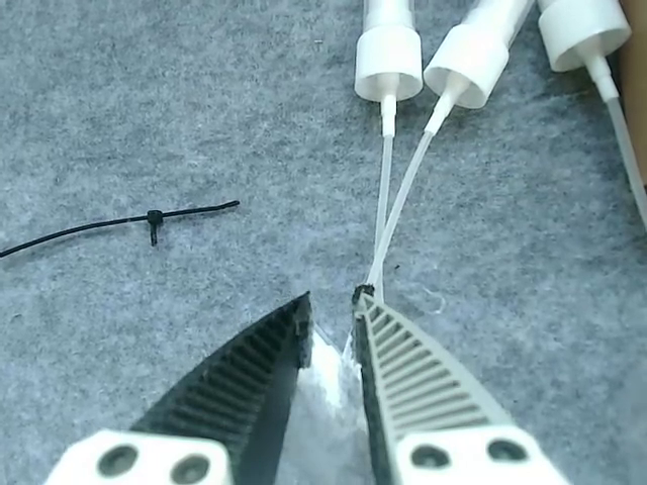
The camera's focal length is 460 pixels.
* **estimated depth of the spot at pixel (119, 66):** 0.189 m
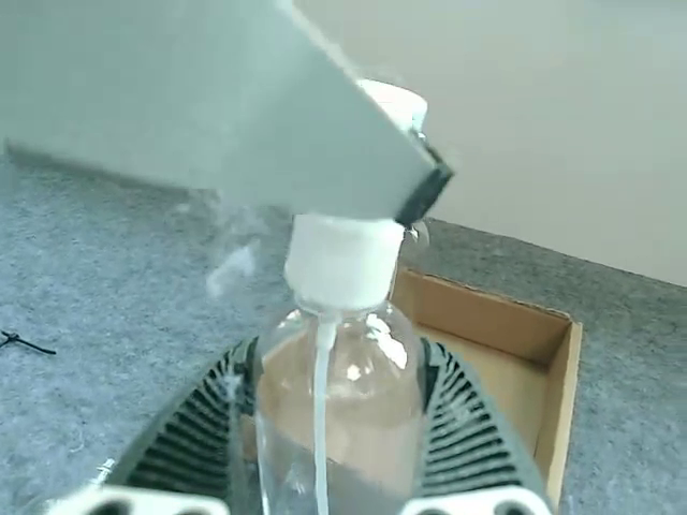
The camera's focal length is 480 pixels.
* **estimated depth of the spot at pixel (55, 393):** 0.276 m
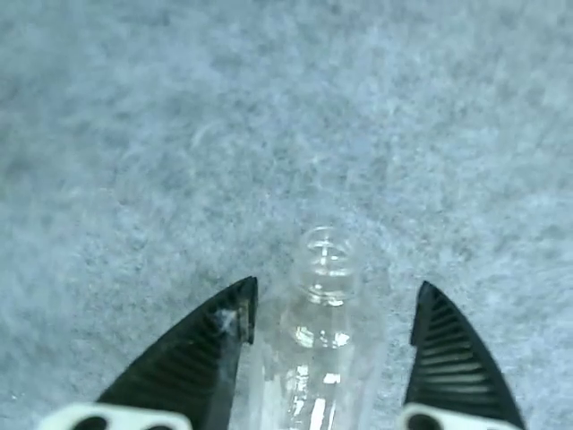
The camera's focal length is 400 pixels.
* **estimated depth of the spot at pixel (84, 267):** 0.142 m
